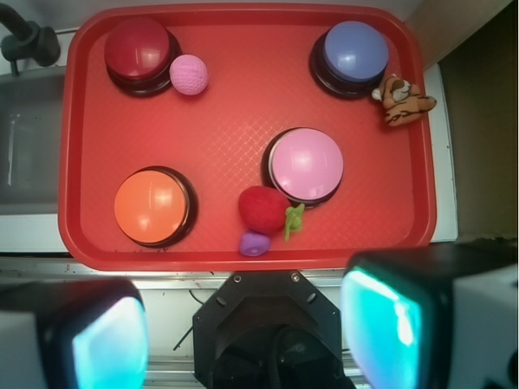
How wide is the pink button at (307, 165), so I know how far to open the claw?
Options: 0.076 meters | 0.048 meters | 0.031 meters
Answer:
0.076 meters
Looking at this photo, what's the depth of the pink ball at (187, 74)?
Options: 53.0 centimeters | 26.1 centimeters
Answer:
26.1 centimeters
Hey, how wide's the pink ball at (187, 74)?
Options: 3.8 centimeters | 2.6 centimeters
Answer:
3.8 centimeters
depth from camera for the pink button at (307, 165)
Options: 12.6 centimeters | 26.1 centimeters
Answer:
26.1 centimeters
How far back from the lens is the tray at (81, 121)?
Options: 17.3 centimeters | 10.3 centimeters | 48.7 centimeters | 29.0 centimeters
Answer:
29.0 centimeters
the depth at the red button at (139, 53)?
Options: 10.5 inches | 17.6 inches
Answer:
10.5 inches
